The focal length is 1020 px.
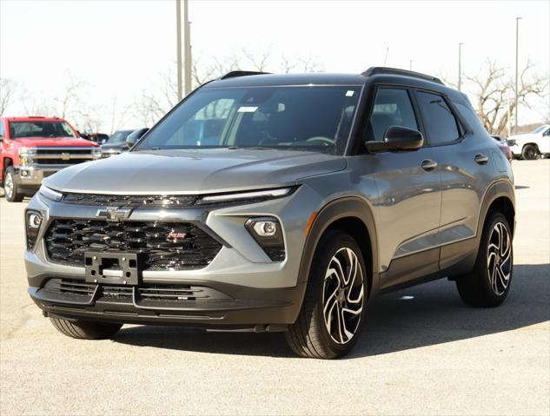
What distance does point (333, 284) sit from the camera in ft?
20.9

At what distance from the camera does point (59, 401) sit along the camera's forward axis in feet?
17.7

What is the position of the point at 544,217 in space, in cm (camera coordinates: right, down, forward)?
(470, 17, 1775)

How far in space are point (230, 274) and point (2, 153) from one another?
19660 mm

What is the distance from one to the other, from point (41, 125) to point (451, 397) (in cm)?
2064

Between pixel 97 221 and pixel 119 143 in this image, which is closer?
pixel 97 221

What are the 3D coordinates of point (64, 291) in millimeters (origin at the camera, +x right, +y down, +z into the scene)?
(-1295, 514, 6270)

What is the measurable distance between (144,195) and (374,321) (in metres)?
2.67

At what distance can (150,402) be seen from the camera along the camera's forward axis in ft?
17.5

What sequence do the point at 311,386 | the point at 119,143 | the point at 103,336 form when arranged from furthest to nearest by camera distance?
the point at 119,143 > the point at 103,336 > the point at 311,386

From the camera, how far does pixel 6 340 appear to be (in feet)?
23.3

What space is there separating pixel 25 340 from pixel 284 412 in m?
2.65

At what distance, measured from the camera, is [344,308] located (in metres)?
6.50

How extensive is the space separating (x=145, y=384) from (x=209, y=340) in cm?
133

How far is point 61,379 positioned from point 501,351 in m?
2.89

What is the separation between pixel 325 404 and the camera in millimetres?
5309

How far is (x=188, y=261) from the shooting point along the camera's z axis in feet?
19.2

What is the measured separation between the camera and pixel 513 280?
10219 millimetres

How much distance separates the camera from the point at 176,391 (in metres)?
5.59

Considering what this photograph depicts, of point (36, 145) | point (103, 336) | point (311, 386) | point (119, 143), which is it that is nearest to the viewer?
point (311, 386)

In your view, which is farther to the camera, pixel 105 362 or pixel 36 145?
pixel 36 145

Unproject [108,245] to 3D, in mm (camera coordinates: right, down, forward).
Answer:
(-985, 221, 6012)

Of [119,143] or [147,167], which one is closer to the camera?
[147,167]
